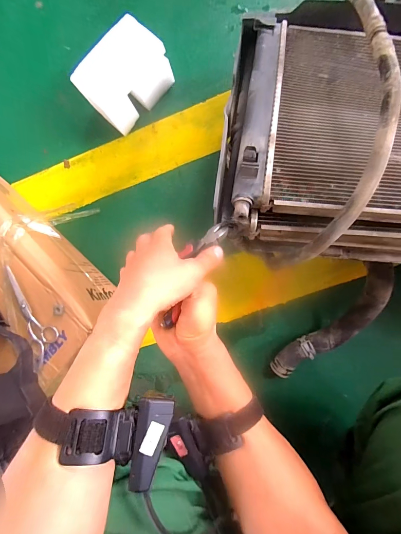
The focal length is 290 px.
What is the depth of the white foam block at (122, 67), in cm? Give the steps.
Edge pixels: (159, 38), (94, 108)
True size ~ 20.0 cm
Apparent size = sqrt((159 - 94)**2 + (108 - 38)**2) = 96 px
Distance from the camera = focal length * true size / apparent size = 290 * 20.0 / 96 = 60.4 cm
